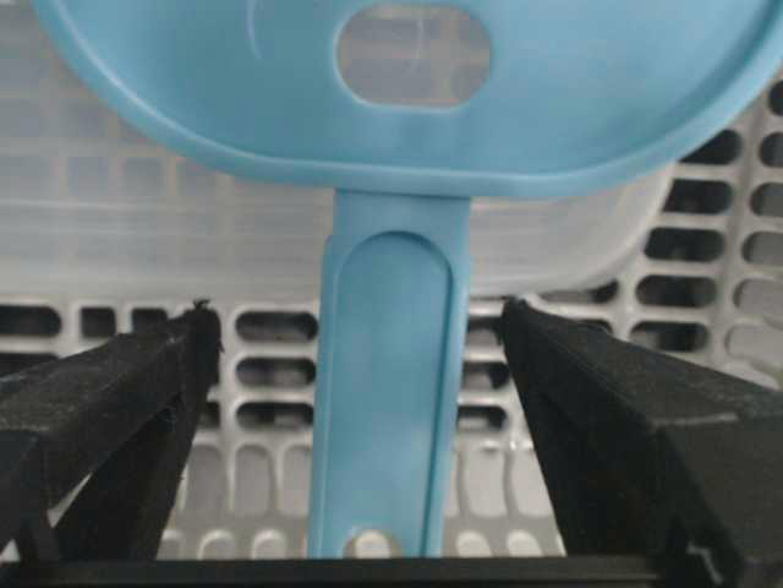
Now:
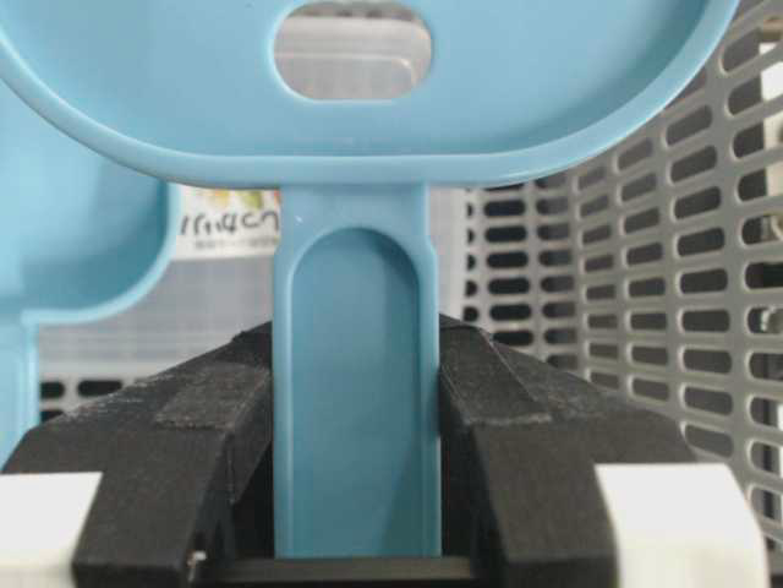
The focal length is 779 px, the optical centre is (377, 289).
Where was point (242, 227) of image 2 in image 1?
out of view
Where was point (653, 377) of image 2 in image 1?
out of view
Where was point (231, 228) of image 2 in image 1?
out of view
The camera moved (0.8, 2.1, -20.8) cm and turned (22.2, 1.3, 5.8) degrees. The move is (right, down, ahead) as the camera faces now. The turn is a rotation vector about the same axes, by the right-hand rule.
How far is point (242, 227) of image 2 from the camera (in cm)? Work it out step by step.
Match in image 1: out of view, so can't triangulate
Depth ~ 34.2 cm
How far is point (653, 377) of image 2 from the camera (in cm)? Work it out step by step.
Match in image 1: out of view, so can't triangulate
Depth ~ 33.2 cm
